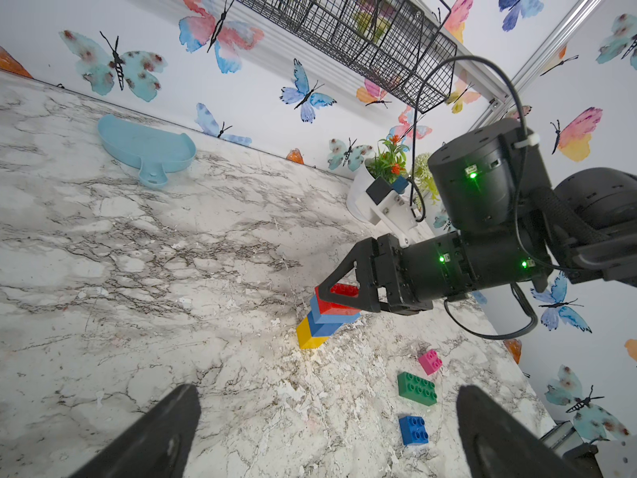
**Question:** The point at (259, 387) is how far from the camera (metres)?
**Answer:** 0.334 metres.

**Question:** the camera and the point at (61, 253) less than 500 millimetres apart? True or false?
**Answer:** True.

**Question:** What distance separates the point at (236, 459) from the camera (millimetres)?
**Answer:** 281 millimetres.

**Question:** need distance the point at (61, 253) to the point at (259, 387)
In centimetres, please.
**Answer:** 28.1 centimetres.

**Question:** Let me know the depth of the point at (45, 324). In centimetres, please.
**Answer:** 27.9 centimetres.

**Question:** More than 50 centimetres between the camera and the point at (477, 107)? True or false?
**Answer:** True.

